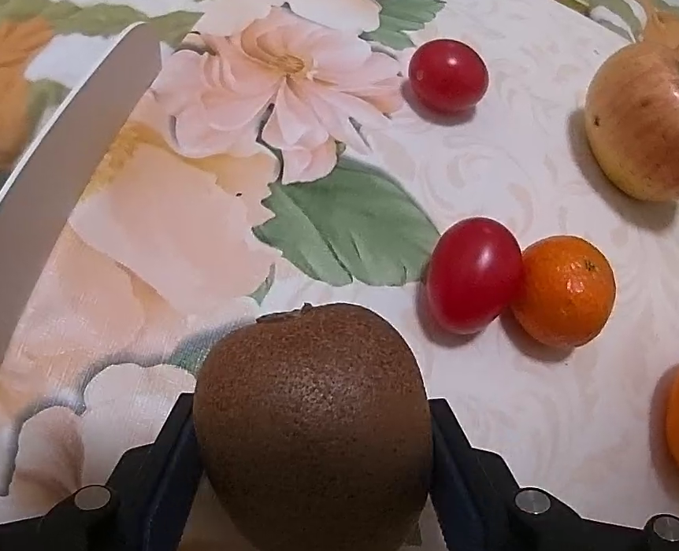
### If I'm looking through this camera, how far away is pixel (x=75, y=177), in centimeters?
12.6 centimeters

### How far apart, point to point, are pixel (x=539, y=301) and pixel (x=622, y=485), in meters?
0.076 meters

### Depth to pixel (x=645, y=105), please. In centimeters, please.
15.4 centimeters

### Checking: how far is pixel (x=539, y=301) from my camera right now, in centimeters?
13.6 centimeters

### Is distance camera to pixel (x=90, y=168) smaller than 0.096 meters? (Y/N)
N

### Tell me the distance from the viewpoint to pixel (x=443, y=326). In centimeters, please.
13.9 centimeters

